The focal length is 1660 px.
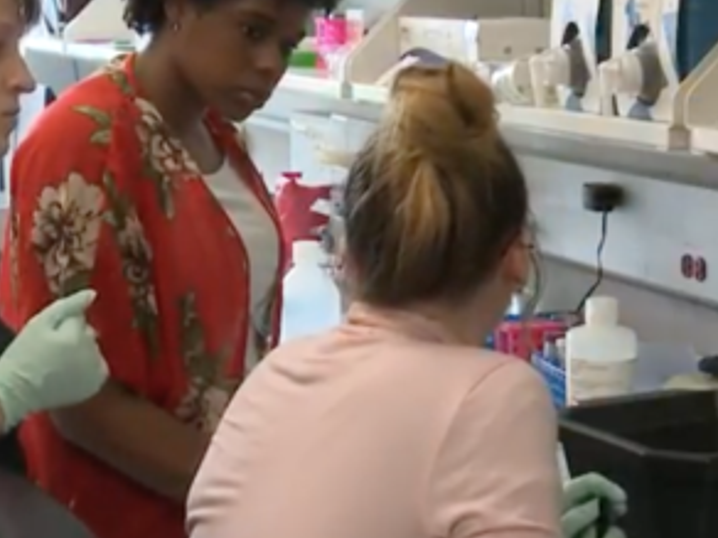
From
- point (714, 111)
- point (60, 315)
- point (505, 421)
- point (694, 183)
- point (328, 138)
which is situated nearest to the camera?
point (505, 421)

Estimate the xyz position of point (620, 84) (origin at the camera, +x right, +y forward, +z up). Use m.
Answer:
(0.30, 1.90, 0.21)

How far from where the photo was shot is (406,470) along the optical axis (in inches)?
45.2

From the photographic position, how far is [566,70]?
205cm

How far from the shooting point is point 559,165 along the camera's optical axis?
8.64ft

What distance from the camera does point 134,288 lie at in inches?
64.4

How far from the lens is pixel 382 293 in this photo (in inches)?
48.4

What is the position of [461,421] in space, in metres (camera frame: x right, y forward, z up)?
(0.07, 1.14, -0.11)

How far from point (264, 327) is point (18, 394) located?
1.71ft

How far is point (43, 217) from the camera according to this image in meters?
1.59

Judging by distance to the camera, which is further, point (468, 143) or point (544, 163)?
point (544, 163)

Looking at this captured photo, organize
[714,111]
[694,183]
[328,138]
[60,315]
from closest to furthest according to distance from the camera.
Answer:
1. [60,315]
2. [714,111]
3. [694,183]
4. [328,138]

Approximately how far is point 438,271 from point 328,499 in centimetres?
18

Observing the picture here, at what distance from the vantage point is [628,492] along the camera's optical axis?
156cm

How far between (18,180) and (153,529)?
0.38m

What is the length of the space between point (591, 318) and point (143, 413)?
0.71 m

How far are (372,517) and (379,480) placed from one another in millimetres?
27

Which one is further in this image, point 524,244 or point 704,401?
point 704,401

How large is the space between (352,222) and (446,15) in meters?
1.47

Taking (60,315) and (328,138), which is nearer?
(60,315)

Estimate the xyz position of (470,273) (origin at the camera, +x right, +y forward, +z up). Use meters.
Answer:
(0.08, 1.22, 0.00)

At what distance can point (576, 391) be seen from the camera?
83.3 inches

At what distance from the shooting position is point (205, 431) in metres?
1.69
